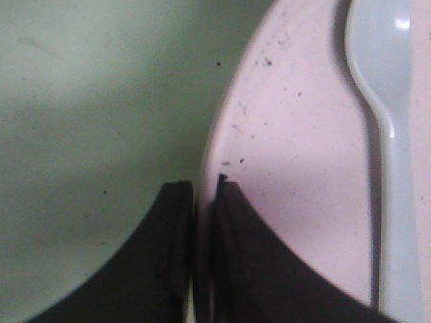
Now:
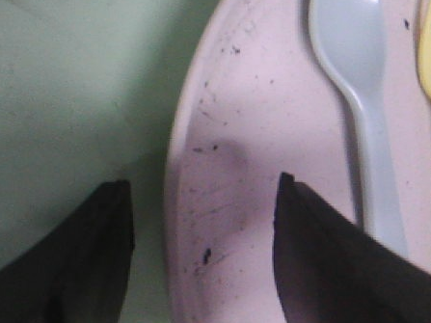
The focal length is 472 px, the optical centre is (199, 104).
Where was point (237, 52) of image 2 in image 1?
moved
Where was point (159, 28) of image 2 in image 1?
[145, 63]
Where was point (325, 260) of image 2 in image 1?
on the gripper
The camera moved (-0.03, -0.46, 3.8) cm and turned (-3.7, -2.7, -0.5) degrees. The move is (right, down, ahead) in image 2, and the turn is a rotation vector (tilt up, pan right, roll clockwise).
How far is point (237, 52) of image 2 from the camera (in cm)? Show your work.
Match in image 1: it moved, so can't triangulate
Depth by eye ~ 14.4 cm
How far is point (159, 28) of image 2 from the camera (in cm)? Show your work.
Match in image 1: (145, 63)
Lens distortion: small
Without the rotation = (145, 63) rotated by (3.7, 2.7, 0.5) degrees = (168, 32)
Shift in x = 168 - 159 = 9 px, too small to triangulate
Depth by eye ~ 13.3 cm
